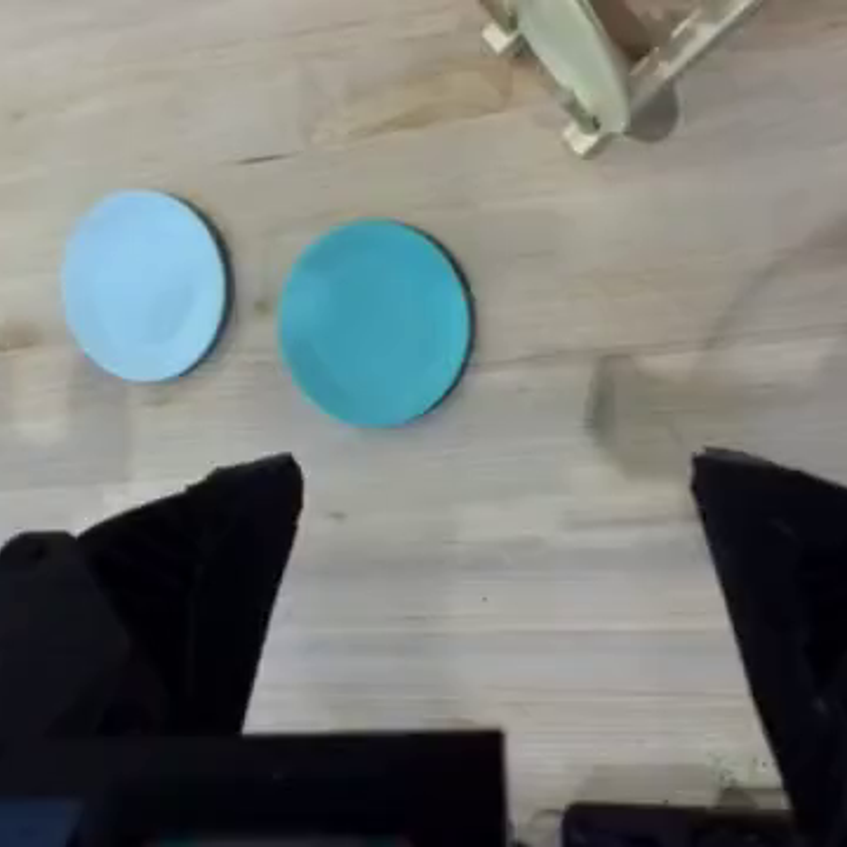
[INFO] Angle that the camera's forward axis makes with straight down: 21°
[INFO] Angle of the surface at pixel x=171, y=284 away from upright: 88°
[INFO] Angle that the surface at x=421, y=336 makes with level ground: 3°
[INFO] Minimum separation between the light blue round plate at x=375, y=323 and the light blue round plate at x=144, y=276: 3.6cm
